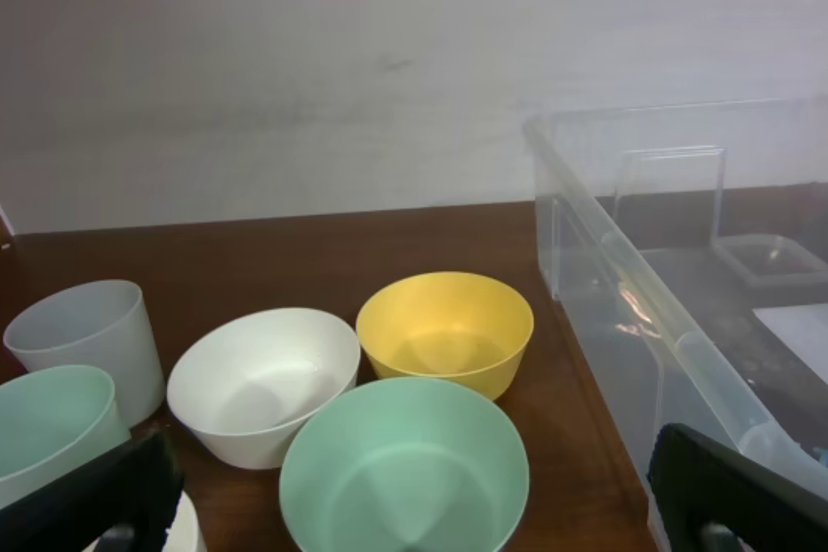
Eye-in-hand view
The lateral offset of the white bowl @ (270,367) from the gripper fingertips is 4.3in left.
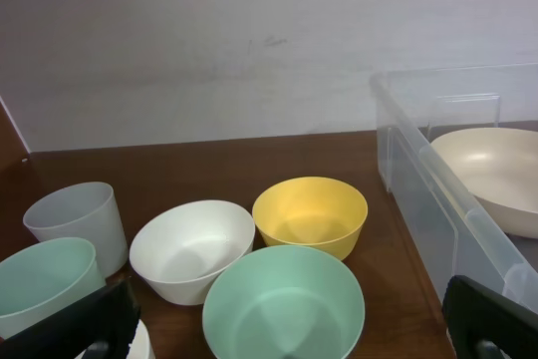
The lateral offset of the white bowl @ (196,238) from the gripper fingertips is 4.3in left.
